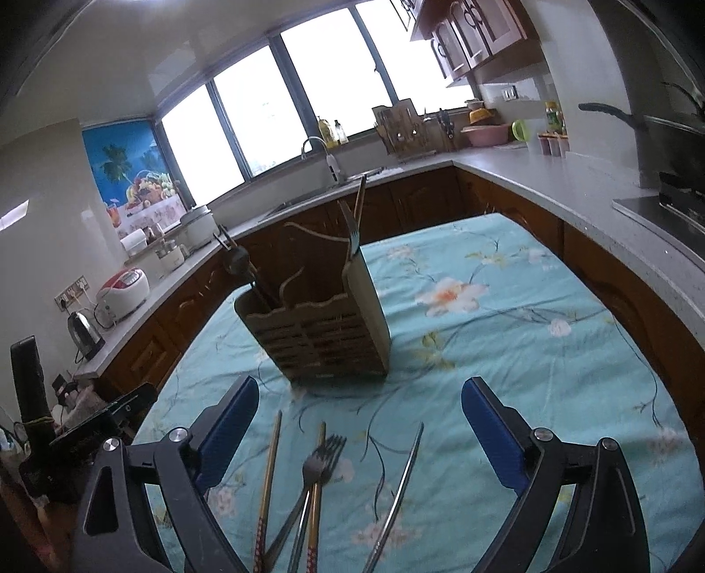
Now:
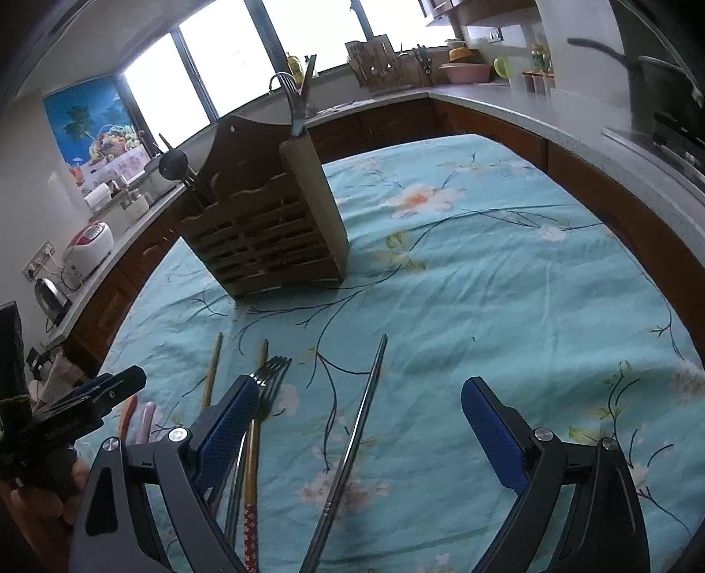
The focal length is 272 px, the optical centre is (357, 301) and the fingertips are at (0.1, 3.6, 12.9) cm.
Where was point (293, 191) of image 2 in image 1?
[352, 309]
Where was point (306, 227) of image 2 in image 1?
[359, 335]
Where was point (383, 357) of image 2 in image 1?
[420, 440]
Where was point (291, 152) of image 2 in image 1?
[350, 273]
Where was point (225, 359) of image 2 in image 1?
[286, 434]
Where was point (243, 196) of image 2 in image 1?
[309, 308]
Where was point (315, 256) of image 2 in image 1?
[365, 355]
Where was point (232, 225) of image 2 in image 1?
[296, 327]
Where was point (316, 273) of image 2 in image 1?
[364, 367]
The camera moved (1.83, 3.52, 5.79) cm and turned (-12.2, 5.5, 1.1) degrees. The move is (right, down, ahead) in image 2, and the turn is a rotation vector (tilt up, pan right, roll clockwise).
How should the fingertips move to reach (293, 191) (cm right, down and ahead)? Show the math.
Match in image 1: (352, 309)
Lens distortion: too large to triangulate
Estimated depth ≈ 18.2 cm
Right of the camera ≈ -4.6 cm
Down from the camera ≈ -8.0 cm
From the fingertips = (right, down, depth) - fingertips = (-4.6, -8.0, 18.2) - (0.1, 3.6, 12.9) = (-4.7, -11.6, 5.3) cm
Between the fingers? no
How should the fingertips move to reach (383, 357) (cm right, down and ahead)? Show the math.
Match in image 1: (420, 440)
Lens distortion: too large to triangulate
Estimated depth ≈ 17.5 cm
Right of the camera = (x - centre x) × depth / focal length = (383 - 357) × 17.5 / 272 = 1.7 cm
Down from the camera = (y - centre y) × depth / focal length = (357 - 301) × 17.5 / 272 = 3.6 cm
From the fingertips = (right, down, depth) - fingertips = (1.7, 3.6, 17.5) - (0.1, 3.6, 12.9) = (1.6, 0.0, 4.6) cm
Between the fingers? no
